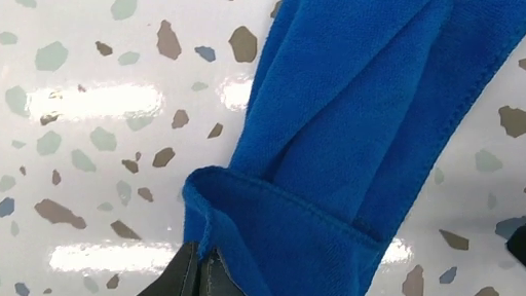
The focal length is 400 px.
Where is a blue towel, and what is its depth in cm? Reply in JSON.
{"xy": [393, 30], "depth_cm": 16.5}
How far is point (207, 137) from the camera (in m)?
0.22
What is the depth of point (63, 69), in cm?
22.0
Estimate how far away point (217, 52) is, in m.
0.21
